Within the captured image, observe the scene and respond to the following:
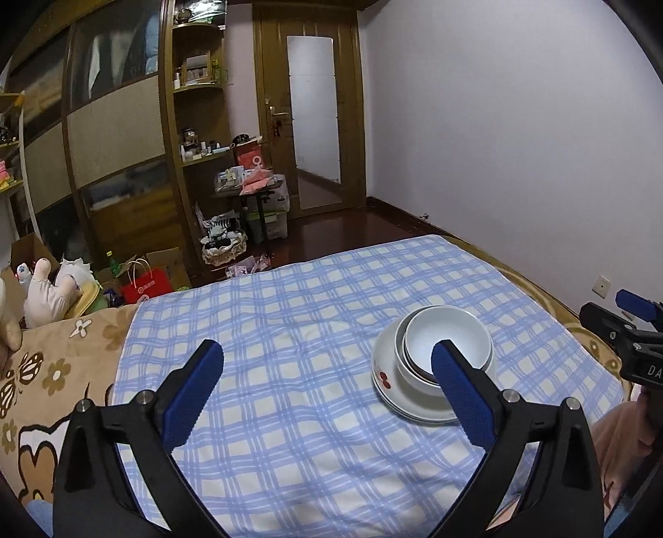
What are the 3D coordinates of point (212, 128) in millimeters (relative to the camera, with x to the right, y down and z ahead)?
(-716, -872, 1294)

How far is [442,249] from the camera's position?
25.25 inches

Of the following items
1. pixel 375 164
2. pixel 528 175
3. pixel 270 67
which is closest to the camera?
pixel 528 175

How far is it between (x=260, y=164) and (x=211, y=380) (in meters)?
1.837

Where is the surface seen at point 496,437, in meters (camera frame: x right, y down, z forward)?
(0.049, 0.049, 0.049)

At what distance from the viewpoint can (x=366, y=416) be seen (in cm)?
28.9

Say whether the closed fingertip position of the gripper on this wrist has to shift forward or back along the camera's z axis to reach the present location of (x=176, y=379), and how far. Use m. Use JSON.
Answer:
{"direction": "back", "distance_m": 0.058}

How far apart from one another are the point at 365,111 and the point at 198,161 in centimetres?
156.1

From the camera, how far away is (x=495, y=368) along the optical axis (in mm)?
301

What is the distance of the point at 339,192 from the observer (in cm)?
230.2

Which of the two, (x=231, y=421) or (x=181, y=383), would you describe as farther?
(x=231, y=421)

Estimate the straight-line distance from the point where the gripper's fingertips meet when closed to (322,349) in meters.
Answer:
0.268

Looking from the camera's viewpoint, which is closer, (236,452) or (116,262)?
(236,452)

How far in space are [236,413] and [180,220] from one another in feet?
4.303

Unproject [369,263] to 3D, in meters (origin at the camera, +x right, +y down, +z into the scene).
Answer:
(0.100, -0.014, 0.601)

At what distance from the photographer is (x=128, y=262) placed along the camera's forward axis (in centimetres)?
92.2

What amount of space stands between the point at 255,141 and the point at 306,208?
0.804 meters

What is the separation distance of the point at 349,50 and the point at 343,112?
0.628 metres

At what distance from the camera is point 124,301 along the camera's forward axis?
83.5 cm

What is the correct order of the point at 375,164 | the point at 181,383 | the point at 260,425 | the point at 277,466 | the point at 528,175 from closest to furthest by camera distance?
the point at 181,383
the point at 277,466
the point at 260,425
the point at 528,175
the point at 375,164

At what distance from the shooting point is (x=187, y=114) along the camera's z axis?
1.165 metres

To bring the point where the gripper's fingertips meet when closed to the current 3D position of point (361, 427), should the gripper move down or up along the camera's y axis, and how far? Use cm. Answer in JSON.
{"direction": "down", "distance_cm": 16.5}

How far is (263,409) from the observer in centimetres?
30.2

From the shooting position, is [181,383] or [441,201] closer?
[181,383]

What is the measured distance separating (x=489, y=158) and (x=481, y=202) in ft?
0.884

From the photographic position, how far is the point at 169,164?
109.2cm

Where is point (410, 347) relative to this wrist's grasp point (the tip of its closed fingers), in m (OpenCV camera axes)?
(0.101, 0.060, 0.160)
